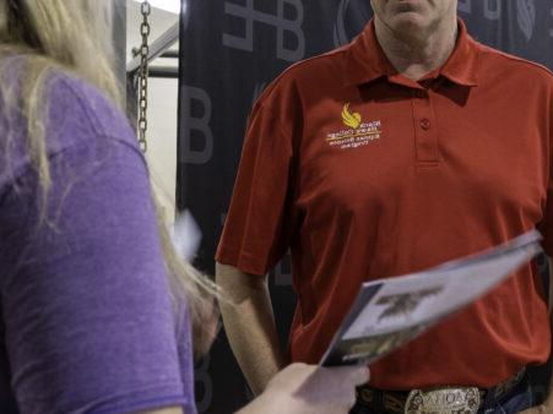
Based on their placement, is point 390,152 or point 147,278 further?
point 390,152

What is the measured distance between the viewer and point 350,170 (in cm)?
146

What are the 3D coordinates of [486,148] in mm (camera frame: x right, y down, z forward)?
(409, -114, 1492)

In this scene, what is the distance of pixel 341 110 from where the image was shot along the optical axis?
1.55 metres

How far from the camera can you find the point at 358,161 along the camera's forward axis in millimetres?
1470

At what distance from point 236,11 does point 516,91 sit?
0.76 m

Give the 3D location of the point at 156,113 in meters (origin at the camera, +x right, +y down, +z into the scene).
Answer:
(-0.71, -0.55, 4.45)

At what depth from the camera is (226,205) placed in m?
1.95

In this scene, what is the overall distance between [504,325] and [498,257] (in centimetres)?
91

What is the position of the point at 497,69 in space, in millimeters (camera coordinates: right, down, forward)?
(464, -291, 1613)

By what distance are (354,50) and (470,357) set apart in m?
0.68

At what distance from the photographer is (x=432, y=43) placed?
5.21 feet

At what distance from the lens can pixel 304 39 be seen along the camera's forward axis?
2.14 metres

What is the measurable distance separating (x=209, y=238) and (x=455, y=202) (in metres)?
0.71

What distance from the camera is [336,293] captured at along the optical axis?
144 cm

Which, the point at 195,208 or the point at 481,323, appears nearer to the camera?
the point at 481,323

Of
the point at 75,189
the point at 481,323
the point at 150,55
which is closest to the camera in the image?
the point at 75,189

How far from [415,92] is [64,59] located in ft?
3.51

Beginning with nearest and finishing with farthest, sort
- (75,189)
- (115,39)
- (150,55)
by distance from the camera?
(75,189), (115,39), (150,55)

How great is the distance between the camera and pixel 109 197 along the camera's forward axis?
496mm

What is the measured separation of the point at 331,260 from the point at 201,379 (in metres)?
0.64

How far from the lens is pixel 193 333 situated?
74 centimetres

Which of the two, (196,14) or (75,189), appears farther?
(196,14)
